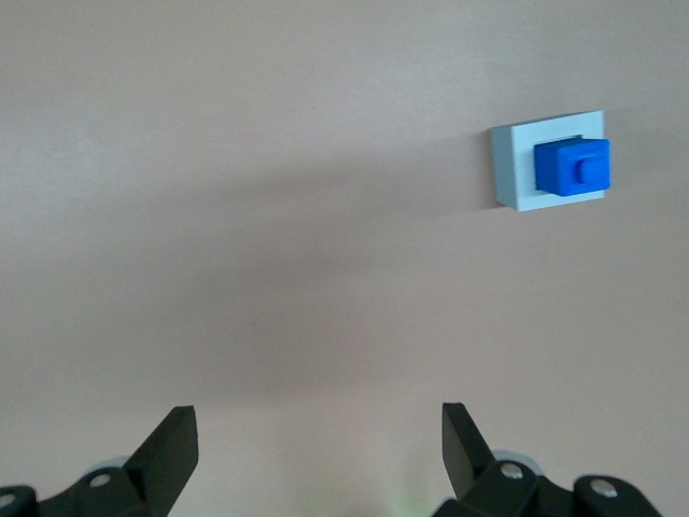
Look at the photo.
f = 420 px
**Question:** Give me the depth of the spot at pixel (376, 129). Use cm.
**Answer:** 50.6

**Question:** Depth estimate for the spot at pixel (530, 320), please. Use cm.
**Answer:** 56.4

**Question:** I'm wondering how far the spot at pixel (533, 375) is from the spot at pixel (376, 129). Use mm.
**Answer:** 404

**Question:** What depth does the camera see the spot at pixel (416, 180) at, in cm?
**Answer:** 52.1

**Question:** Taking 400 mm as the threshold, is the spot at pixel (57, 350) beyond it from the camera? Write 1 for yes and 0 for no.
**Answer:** 1

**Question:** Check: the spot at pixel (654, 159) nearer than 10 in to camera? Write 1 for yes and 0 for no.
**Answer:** 0

